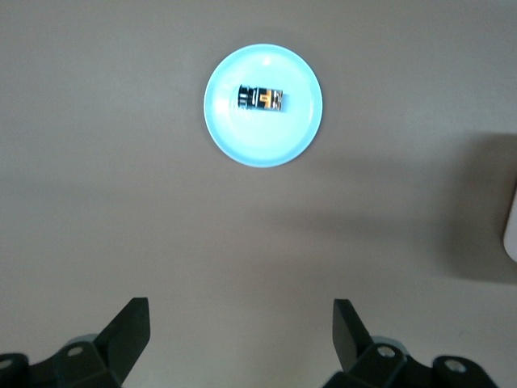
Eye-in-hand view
Looking across the image horizontally, which side of the blue plate @ (266, 145) are the gripper fingers on?

Left

Is the switch out of reach for the gripper fingertips if they can only go 800 millimeters in a straight line?

No

After the gripper moves 300 millimeters in its pointing direction, are the fingertips beyond the point level with the blue plate @ (266, 145)?

No

